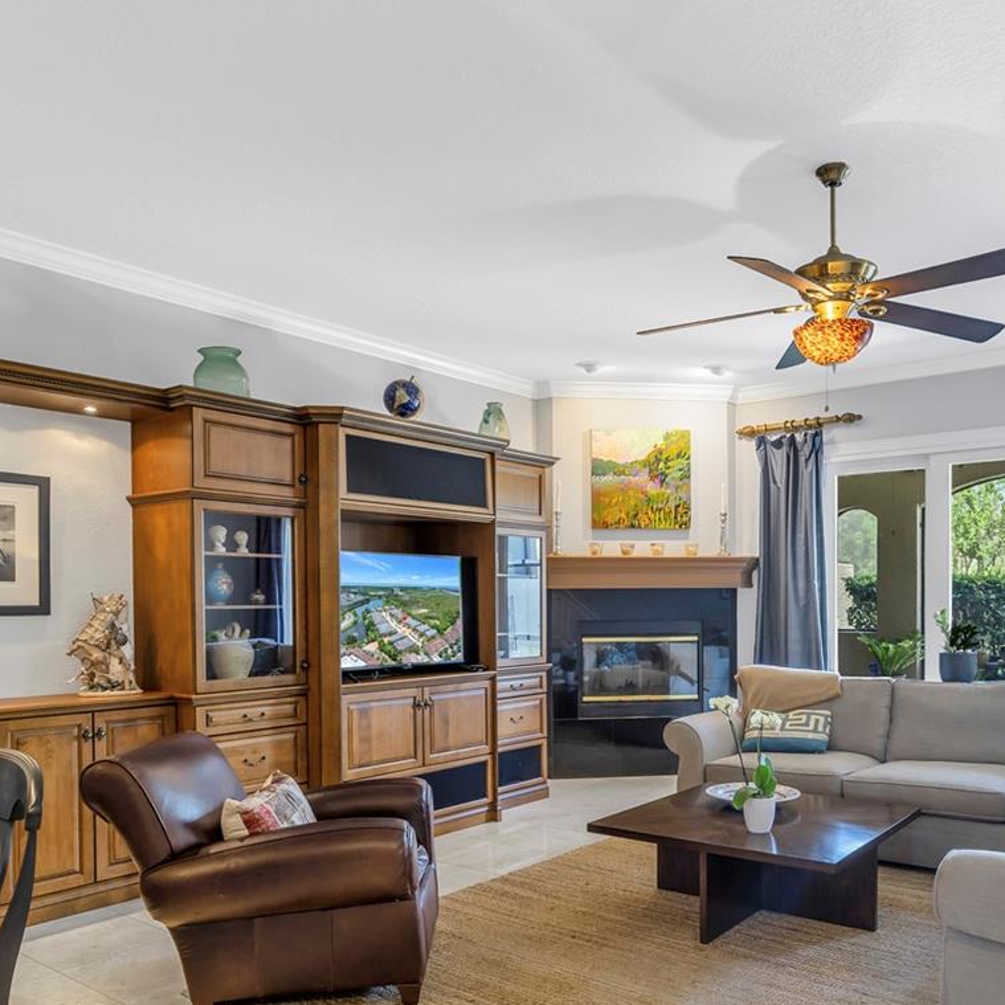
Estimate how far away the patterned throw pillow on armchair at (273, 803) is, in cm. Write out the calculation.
Edge pixels: (219, 826), (311, 805)
Physical span ≈ 31.3 cm
Span in pixels = sqrt((311 - 219)^2 + (826 - 805)^2) = 94 px
Focal length ≈ 950 px
Depth = focal length * physical span / span in pixels = 950 * 31.3 / 94 = 316.3 cm
